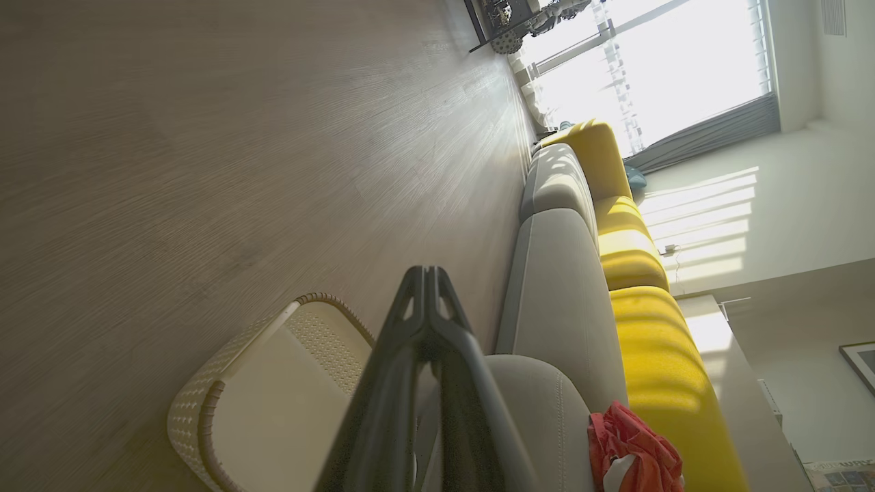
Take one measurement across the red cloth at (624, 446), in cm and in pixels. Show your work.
Physical span ≈ 13.2 cm
Edges: (590, 446), (672, 446)
Span in the image = 672 - 590 = 82 px
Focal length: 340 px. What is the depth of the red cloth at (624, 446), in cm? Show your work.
Depth = focal length * physical span / span in the image = 340 * 13.2 / 82 = 54.7 cm
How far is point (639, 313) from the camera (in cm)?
169.3
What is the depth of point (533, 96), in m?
3.615
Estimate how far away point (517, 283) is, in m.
1.385
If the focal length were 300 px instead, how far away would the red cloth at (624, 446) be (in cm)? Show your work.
Depth = focal length * physical span / span in the image = 300 * 13.2 / 82 = 48.3 cm
